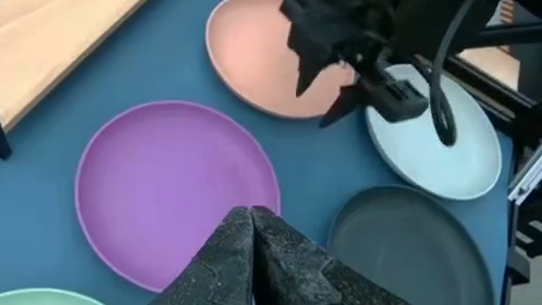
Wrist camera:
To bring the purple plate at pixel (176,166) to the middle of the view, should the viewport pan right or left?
Left.

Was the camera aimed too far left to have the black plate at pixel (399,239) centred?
Yes.

